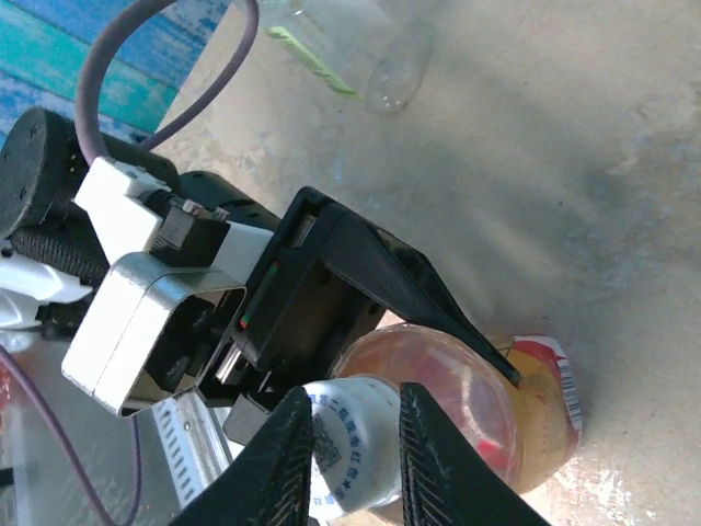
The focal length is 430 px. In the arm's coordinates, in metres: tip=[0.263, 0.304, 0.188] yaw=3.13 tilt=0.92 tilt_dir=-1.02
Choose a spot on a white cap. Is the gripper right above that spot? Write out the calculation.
White cap: at (356, 462)
Where the gripper would land: (357, 406)
Error right in the picture ~ 0.002 m
Error up in the picture ~ -0.010 m
Picture right, in the arm's axes = (cos(yaw), sin(yaw)) = (cos(3.13), sin(3.13)) = (-1.000, 0.012)
Picture up, in the arm's axes = (-sin(yaw), cos(yaw)) = (-0.012, -1.000)
Move = error right * picture right + error up * picture up = 0.002 * (-1.000, 0.012) + (-0.010) * (-0.012, -1.000) = (-0.002, 0.010) m
Target = tip + move = (0.263, 0.304) + (-0.002, 0.010) = (0.261, 0.314) m
Length of the move = sqrt((-0.002)**2 + 0.010**2) = 0.010 m
Lined up (within 0.02 m)? 0.010 < 0.02, so yes
